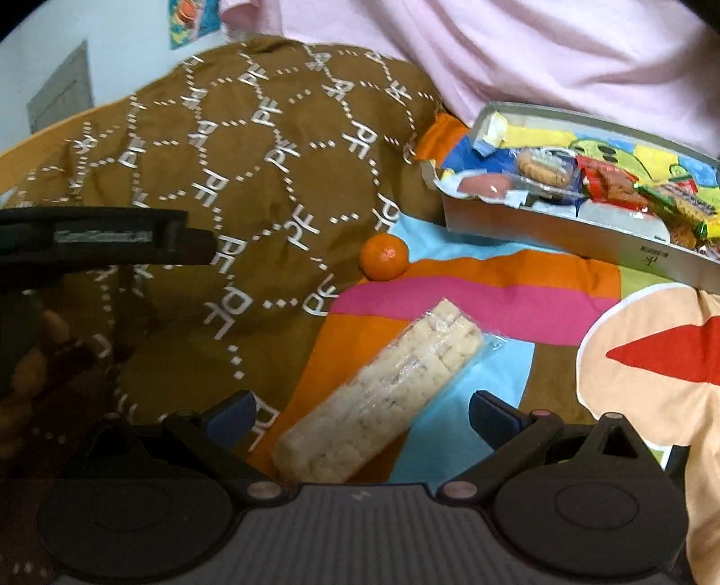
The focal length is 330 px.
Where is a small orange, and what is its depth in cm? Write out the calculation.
Position in the image: (384, 257)
Opposite edges: (359, 257), (408, 257)
Span in pixels = 408 - 359 = 49 px
Real span ~ 3.6 cm
Distance from the camera = focal length * real span / span in pixels = 330 * 3.6 / 49 = 24.2 cm
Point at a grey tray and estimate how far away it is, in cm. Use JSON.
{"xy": [563, 234], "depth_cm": 20.1}
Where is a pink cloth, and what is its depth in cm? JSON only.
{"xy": [495, 50], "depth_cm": 30.5}
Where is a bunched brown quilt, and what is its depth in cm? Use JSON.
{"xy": [248, 180], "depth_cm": 25.6}
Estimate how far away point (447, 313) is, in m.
0.18
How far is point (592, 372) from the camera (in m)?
0.17
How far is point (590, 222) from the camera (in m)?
0.18
